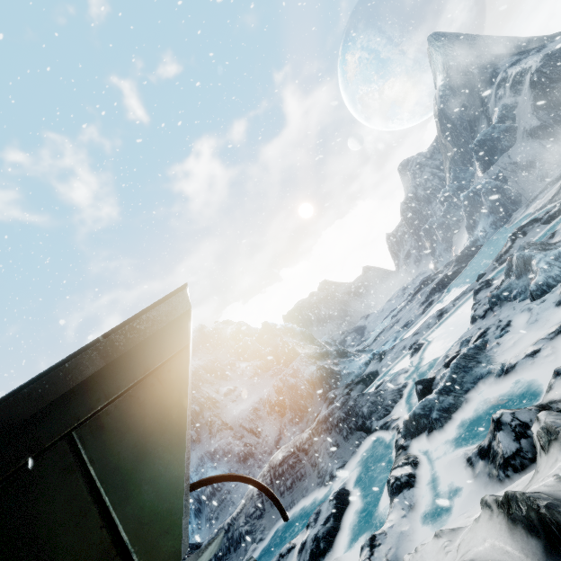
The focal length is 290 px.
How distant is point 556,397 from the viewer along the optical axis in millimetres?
5007

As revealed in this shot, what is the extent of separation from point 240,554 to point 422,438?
30.8 feet

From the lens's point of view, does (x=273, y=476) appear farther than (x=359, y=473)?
Yes

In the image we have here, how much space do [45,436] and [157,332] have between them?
432mm

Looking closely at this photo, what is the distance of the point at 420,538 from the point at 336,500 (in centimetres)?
362

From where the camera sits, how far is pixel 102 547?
0.79 m

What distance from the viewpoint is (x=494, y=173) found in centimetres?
3787

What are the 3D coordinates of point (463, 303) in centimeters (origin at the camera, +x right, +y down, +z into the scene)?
(1135, 143, 1780)

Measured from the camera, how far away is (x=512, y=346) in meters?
8.18

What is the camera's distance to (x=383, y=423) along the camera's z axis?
1091 centimetres

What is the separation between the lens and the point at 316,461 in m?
12.6

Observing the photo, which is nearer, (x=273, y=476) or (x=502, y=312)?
(x=502, y=312)

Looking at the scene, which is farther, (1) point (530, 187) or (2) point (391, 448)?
(1) point (530, 187)

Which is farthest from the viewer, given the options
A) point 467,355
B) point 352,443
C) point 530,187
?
point 530,187

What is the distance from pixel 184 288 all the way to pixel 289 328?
50.3m

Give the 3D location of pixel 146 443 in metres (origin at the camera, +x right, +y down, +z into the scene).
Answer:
(-0.42, 0.52, 0.92)

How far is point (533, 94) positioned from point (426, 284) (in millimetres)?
25913

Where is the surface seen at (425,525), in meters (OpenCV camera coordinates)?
(2.78, 4.69, 5.52)

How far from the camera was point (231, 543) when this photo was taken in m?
12.4

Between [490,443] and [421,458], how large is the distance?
2.63 meters

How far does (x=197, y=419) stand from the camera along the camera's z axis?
3394 cm

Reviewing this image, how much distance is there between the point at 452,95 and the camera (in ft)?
179

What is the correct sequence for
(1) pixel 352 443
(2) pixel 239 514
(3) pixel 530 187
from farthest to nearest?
(3) pixel 530 187 → (2) pixel 239 514 → (1) pixel 352 443
